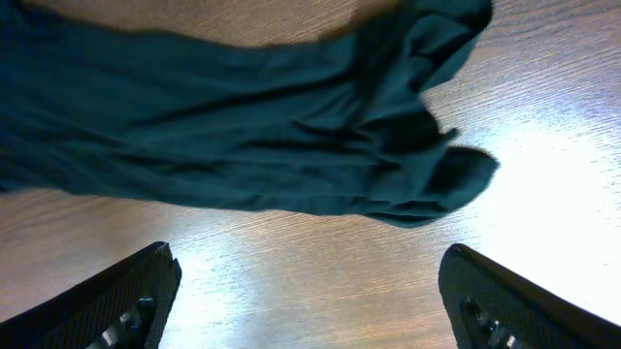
fingers to the cloth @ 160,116 how far
The cloth lies roughly 24.1 cm from the fingertips.
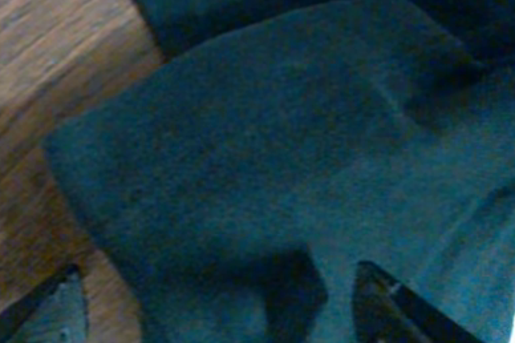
fingers to the cloth @ 388,117 how far
The cloth @ 388,117 lies roughly 5.7 cm from the fingertips.
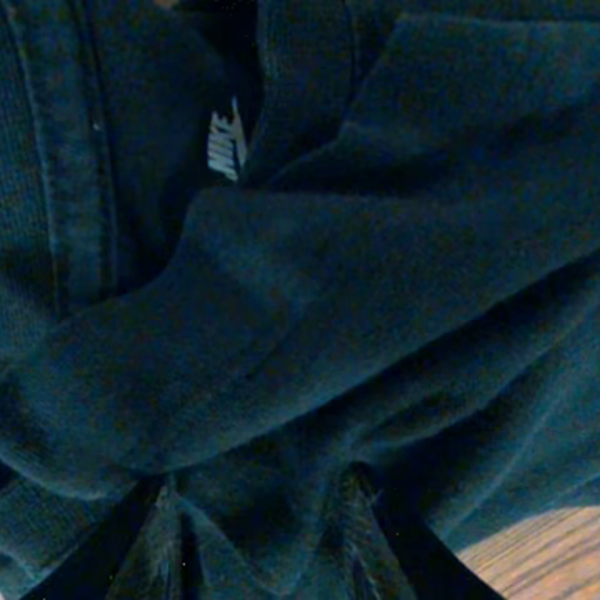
fingers to the cloth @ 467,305 how far
The cloth lies roughly 4.7 cm from the fingertips.
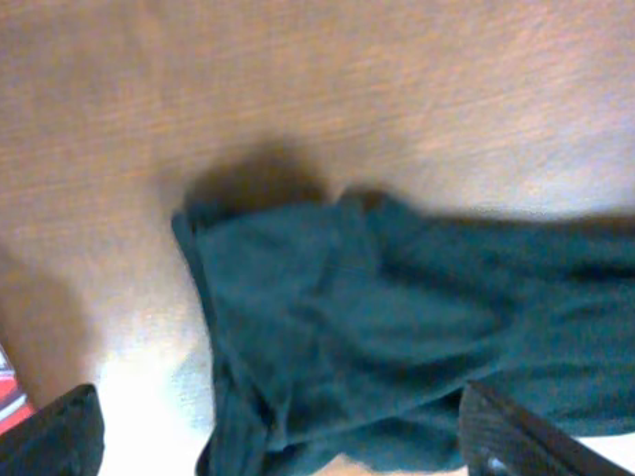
fingers to the cloth @ 380,304 how far
The cloth @ 380,304 lies roughly 12.3 cm from the fingertips.
